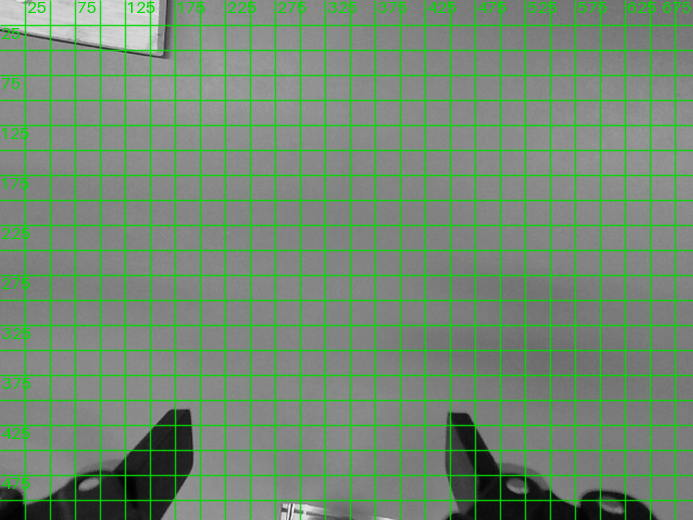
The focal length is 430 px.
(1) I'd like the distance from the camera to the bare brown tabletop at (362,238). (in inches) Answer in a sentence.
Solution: The depth is 22.4 inches.
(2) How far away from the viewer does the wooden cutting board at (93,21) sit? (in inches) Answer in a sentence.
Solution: It's 20.4 inches away.
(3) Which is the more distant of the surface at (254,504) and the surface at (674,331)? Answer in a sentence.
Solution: It's the surface at (254,504).
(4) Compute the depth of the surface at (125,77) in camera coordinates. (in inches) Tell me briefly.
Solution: 21.2 inches or so.
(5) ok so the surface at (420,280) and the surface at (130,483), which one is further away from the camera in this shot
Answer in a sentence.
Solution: The surface at (420,280) is farther.
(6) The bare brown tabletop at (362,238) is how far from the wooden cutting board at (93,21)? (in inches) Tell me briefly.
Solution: About 16.4 inches.
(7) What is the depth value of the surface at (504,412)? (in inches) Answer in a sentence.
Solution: I'd estimate 24.4 inches.
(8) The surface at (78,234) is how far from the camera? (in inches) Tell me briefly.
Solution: Estimated at 23.3 inches.
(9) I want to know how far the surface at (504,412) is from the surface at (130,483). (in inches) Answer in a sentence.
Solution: My estimate is 23.8 inches.
